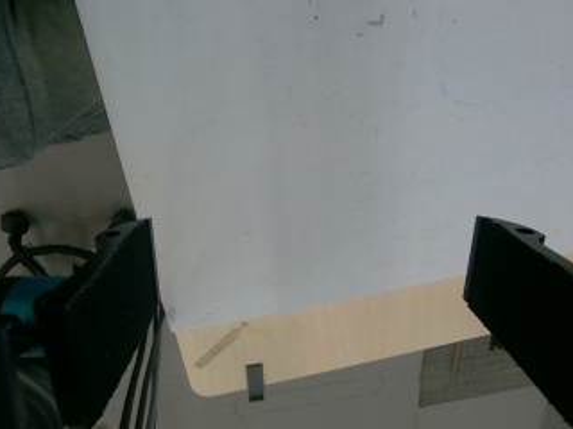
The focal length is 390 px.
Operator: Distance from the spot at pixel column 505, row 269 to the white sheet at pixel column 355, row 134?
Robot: Approximately 0.288 metres.
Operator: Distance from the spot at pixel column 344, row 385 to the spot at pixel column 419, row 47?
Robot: Approximately 1.279 metres.
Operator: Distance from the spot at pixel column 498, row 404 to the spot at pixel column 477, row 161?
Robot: Approximately 1.551 metres.
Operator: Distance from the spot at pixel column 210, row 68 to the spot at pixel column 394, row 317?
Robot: Approximately 0.357 metres.
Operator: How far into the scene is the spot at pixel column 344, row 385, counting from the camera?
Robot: Approximately 1.378 metres.
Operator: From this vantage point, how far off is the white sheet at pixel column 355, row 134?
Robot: Approximately 0.364 metres.
